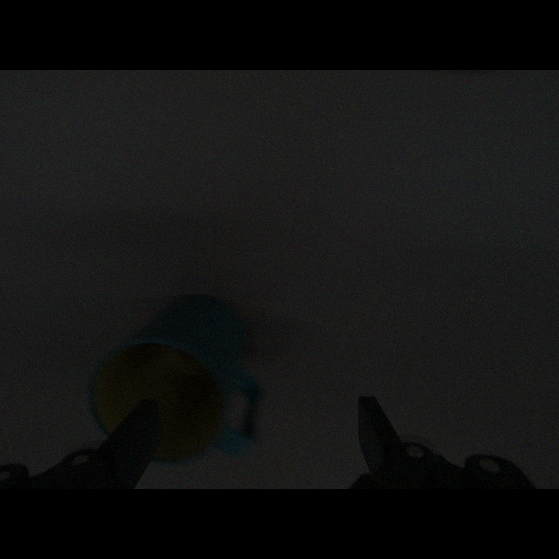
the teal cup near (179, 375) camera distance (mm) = 277
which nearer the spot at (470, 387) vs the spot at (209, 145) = spot at (209, 145)
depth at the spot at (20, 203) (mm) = 272
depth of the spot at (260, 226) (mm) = 270
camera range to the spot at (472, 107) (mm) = 243
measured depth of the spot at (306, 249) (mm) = 273
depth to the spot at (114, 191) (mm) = 267
